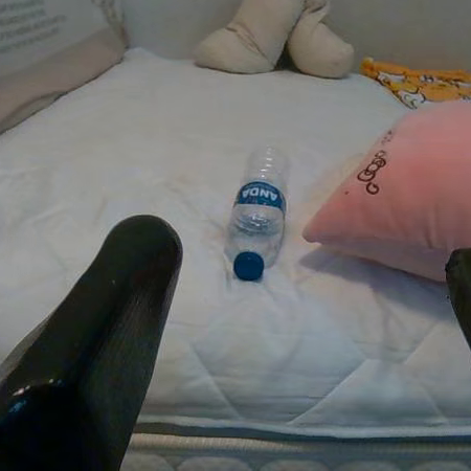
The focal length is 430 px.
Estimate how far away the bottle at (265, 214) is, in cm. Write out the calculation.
Actual span ≈ 5.5 cm
Edges: (234, 207), (284, 219)
Span in the image = √((284 - 234)² + (219 - 207)²) = 51 px
Depth = focal length × actual span / span in the image = 430 × 5.5 / 51 = 46.4 cm
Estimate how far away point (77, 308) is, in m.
0.065
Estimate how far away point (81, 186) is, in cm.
54.2
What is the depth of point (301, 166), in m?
0.675
